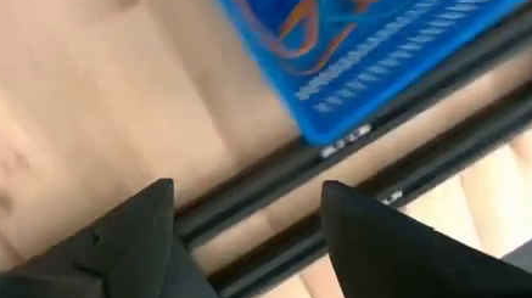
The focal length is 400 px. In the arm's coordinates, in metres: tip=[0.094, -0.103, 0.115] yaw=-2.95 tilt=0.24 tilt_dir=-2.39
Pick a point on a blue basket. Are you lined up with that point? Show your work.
Blue basket: at (465, 9)
Spot straight below the gripper: (192, 108)
Gap right in the image ≈ 0.142 m
Gap up in the image ≈ 0.056 m
Image right, in the arm's axes = (cos(yaw), sin(yaw)) = (cos(-2.95), sin(-2.95)) = (-0.982, -0.190)
Image up, in the arm's axes = (-sin(yaw), cos(yaw)) = (0.190, -0.982)
Move = gap right × image right + gap up × image up = 0.142 × (-0.982, -0.190) + 0.056 × (0.190, -0.982) = (-0.129, -0.082) m
Target = tip + move = (0.094, -0.103) + (-0.129, -0.082) = (-0.035, -0.185) m
Length of the move = √((-0.129)² + (-0.082)²) = 0.153 m
Lined up (within 0.02 m)? 0.153 ≥ 0.02, so no
